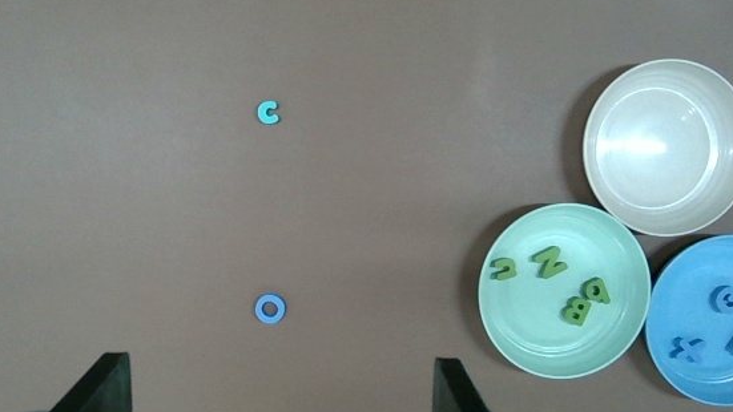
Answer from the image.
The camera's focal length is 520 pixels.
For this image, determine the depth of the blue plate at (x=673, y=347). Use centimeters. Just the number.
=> 59.7
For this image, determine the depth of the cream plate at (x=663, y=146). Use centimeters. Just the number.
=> 59.0
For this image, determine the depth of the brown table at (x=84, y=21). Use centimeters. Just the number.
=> 55.9
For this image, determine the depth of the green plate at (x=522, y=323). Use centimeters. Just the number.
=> 58.7
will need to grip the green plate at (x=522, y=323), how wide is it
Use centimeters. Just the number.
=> 19.6
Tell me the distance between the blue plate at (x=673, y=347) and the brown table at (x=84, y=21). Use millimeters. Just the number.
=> 766
